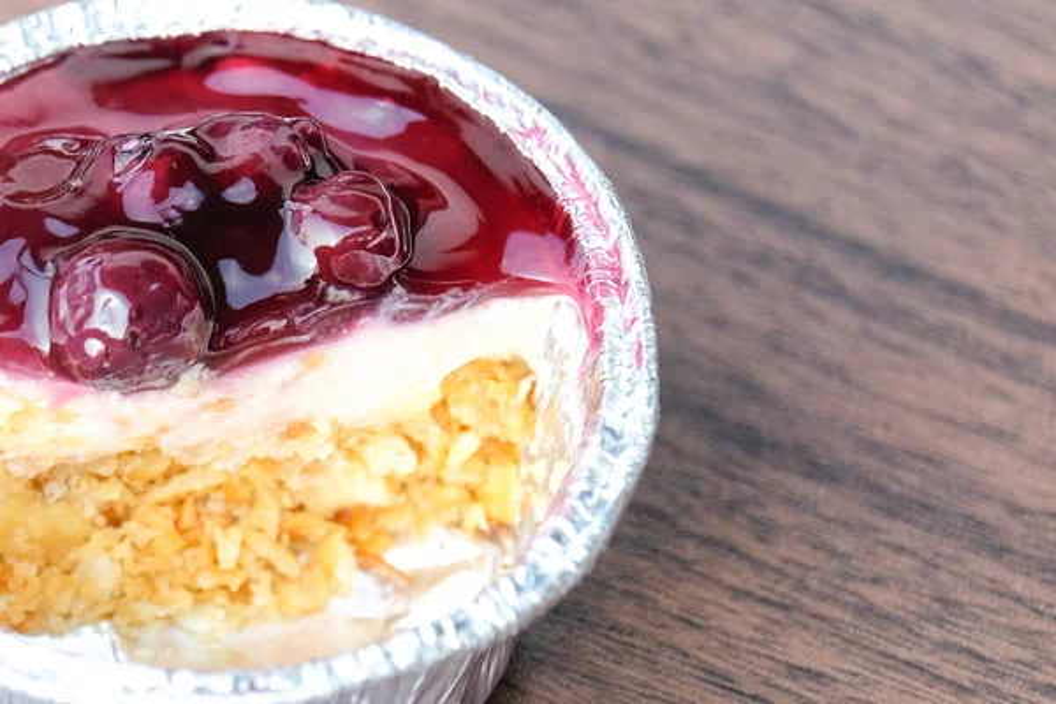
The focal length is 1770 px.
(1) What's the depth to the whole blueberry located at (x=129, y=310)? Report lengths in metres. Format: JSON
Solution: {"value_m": 0.134}
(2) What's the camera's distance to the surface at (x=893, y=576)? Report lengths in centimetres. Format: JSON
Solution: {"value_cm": 17.2}
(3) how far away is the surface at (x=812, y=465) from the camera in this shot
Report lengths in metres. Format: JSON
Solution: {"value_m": 0.179}
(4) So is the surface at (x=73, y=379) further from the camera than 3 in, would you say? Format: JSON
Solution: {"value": true}
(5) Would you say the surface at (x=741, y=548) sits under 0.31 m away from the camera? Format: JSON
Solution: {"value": true}
